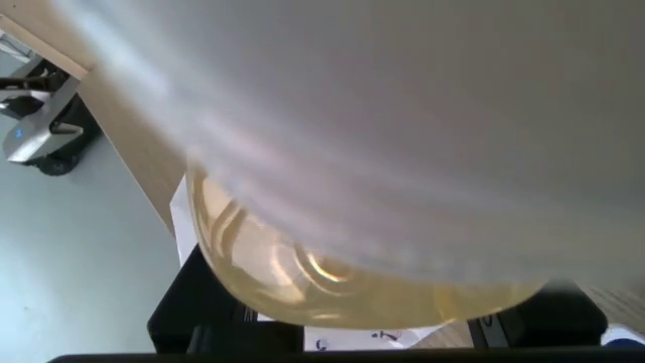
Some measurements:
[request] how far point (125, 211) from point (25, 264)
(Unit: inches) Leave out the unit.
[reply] 20.7
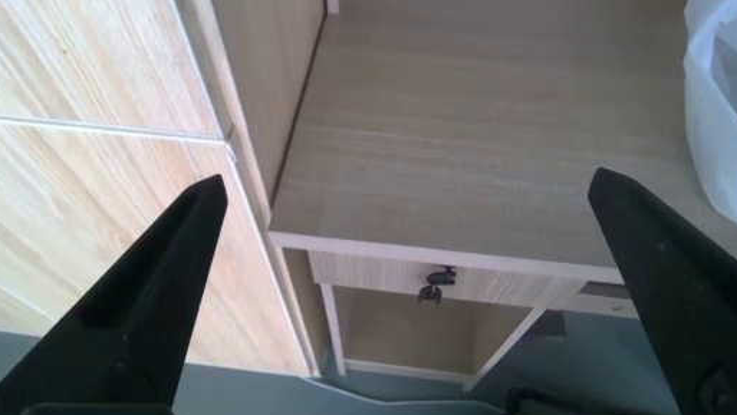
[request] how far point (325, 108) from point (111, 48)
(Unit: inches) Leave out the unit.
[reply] 9.8
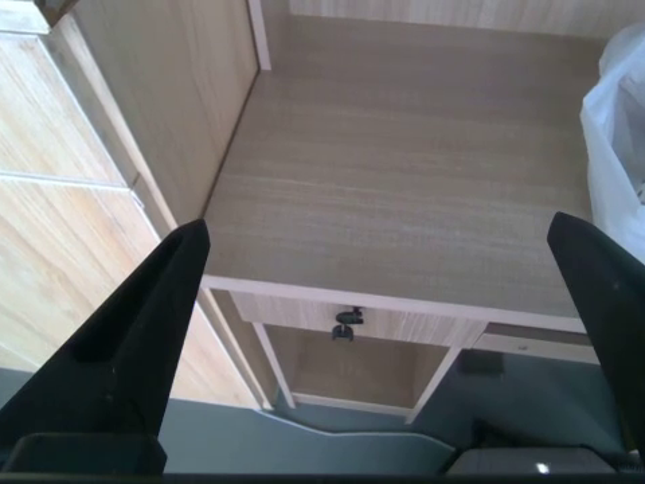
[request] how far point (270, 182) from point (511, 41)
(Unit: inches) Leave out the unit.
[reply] 16.8
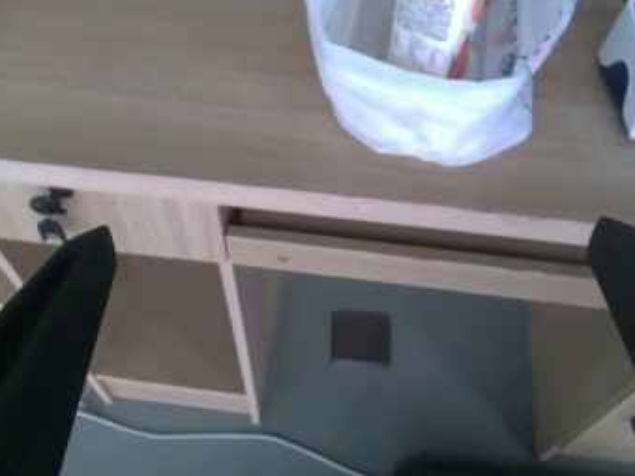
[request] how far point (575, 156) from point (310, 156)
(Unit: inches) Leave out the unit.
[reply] 8.5
